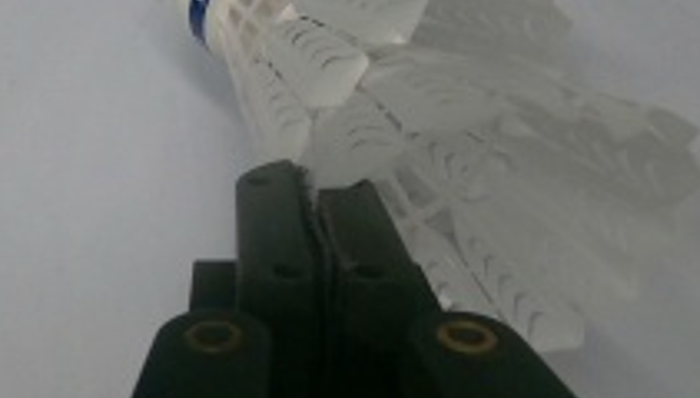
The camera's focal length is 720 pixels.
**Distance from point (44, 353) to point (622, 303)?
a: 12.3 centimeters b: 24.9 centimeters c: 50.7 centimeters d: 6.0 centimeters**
a

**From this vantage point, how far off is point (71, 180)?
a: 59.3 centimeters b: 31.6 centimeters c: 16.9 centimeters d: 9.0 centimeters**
c

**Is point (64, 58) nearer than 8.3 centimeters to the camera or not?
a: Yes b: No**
b

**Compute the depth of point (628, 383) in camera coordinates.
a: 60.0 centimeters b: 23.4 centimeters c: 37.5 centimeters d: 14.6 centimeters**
d

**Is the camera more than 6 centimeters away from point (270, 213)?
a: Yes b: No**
a

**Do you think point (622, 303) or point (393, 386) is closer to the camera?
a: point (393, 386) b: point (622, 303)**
a

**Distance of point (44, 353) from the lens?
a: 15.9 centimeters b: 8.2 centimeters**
a

